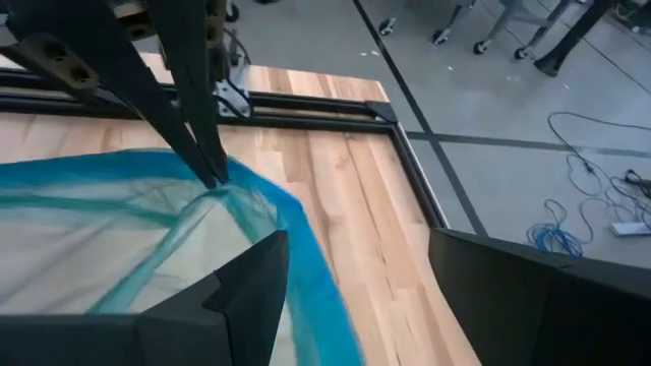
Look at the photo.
### distance from camera to the surface at 126,146, in inches? Round it. Digits only.
19

### Need to know if the surface at 450,318 is further from the camera than the surface at 587,249. Write 1 for yes and 0 for no.
0

### what is distance between the surface at 587,249 and the surface at 440,113
[inches] Round it. Digits only.
47

### please estimate depth for the surface at 201,76
[inches] Round it. Digits only.
5

### closest to cam between the surface at 440,113 and the surface at 604,98?
surface at 440,113

### What's the range from the camera to the surface at 400,223, in inches? Round it. Digits only.
21

